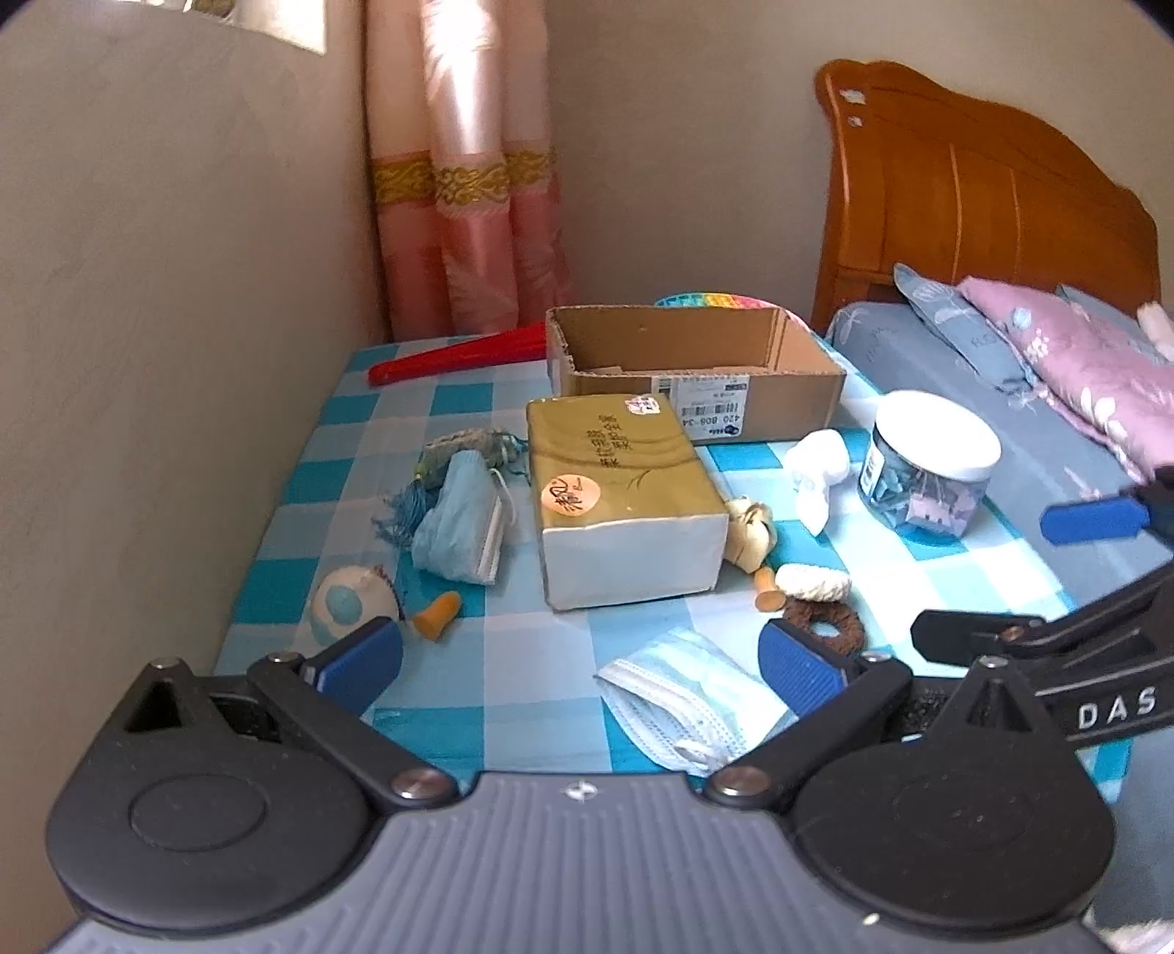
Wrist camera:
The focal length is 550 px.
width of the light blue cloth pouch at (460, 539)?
4.3 centimetres
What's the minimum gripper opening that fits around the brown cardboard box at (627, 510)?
9.3 centimetres
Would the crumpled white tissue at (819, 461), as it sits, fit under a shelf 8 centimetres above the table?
yes
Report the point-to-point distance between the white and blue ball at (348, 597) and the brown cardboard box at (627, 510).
14.0 centimetres
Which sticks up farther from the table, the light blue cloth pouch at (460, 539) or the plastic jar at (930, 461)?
the plastic jar
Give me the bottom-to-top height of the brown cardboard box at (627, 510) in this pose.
6.1 centimetres
